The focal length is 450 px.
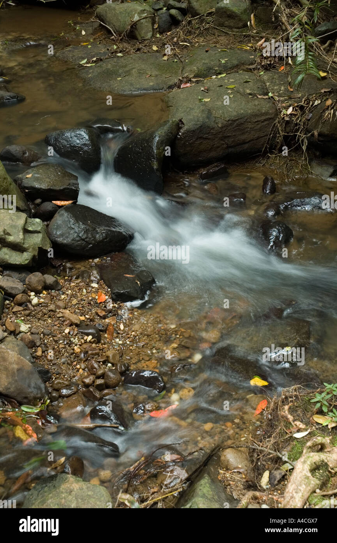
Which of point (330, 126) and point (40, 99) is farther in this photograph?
point (40, 99)

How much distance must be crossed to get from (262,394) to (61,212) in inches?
126

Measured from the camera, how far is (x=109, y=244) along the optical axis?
18.2 feet

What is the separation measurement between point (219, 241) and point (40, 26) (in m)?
8.35

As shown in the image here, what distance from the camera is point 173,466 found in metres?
3.30

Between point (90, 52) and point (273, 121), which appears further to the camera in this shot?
point (90, 52)

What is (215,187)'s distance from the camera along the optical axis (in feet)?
22.6

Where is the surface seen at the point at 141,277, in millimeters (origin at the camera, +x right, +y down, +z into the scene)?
(-313, 67, 5273)

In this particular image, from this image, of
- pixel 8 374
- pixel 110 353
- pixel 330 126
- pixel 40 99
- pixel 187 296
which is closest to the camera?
pixel 8 374

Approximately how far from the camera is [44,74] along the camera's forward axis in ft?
29.7

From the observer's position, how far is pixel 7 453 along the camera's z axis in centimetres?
326

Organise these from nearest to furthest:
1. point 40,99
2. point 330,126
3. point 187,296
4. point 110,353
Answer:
point 110,353 < point 187,296 < point 330,126 < point 40,99

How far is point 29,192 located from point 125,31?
567cm

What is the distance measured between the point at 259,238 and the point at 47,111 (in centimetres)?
444

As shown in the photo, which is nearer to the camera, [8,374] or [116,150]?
[8,374]

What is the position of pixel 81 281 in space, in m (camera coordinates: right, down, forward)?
(-1.01, 0.11, 5.19)

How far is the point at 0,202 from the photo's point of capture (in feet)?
16.9

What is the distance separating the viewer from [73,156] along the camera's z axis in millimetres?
6800

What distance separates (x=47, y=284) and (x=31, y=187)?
5.09ft

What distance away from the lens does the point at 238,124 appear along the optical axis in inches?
277

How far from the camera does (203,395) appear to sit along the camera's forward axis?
4.02 metres

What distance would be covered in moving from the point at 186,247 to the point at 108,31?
6.64 meters

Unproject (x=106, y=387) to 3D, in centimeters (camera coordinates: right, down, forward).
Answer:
(-57, 106, 408)
